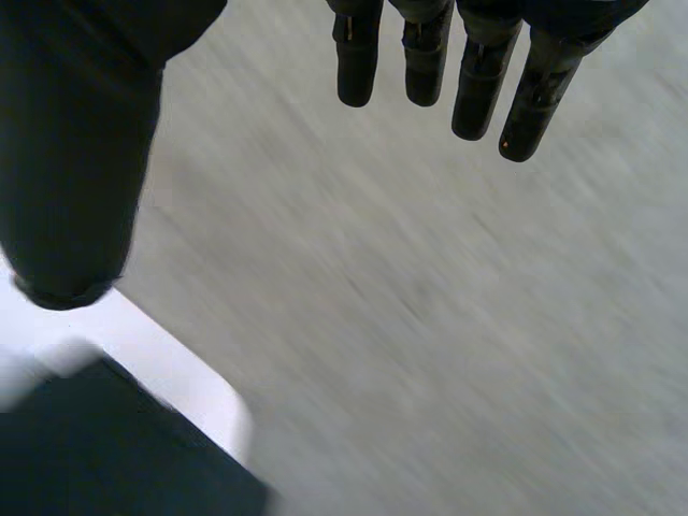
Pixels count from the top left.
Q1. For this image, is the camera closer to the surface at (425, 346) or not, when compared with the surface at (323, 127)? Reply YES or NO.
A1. NO

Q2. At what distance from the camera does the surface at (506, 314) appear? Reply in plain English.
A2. The camera depth at the surface at (506, 314) is 57.2 centimetres.

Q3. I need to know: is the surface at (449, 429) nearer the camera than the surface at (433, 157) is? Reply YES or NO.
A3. NO

